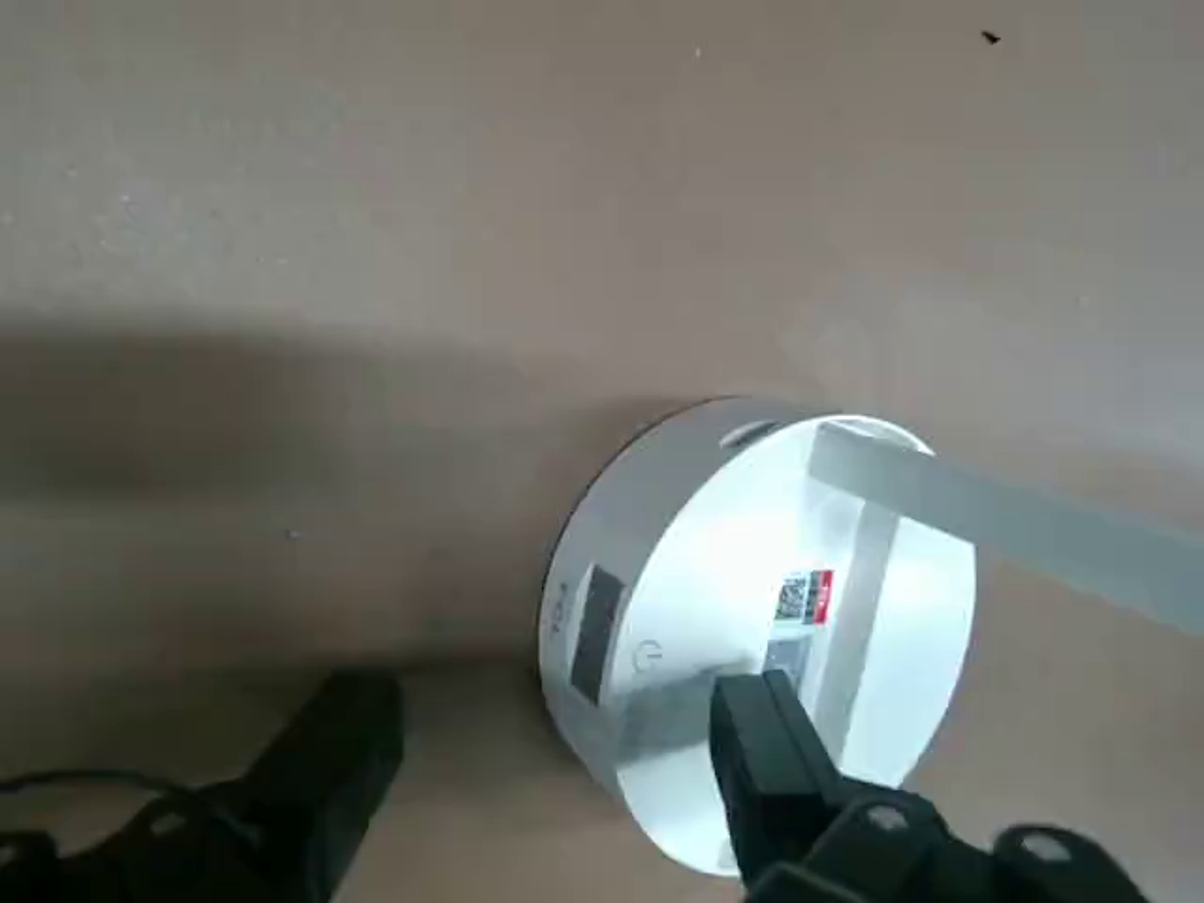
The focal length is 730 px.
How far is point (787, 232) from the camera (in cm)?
19.6
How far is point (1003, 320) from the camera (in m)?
0.246
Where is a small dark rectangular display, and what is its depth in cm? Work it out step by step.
Pixel: (604, 591)
Edge pixels: (582, 693), (609, 572)
Apparent span = √((609 - 582)² + (693 - 572)²) = 124 px
True span ≈ 2.8 cm
Depth = focal length · true span / apparent span = 730 · 2.8 / 124 = 16.5 cm
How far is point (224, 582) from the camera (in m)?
0.144
